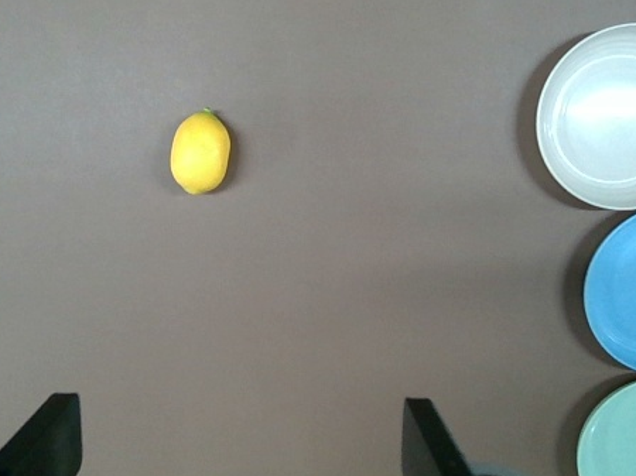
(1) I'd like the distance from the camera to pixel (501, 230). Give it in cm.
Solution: It's roughly 64.5 centimetres from the lens.
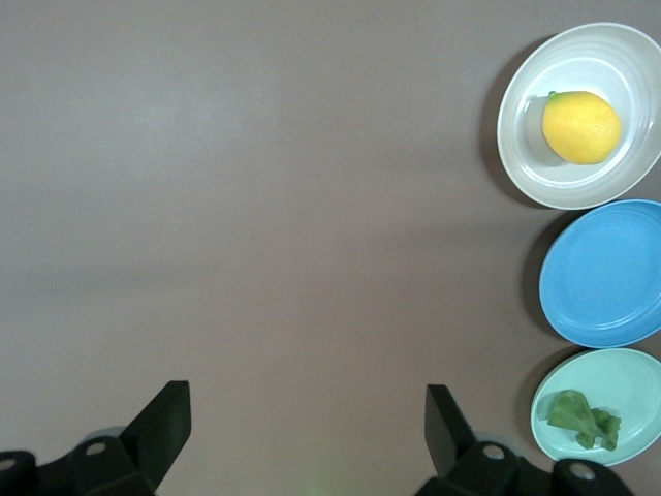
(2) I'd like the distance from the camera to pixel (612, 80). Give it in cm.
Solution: It's roughly 44.8 centimetres from the lens.
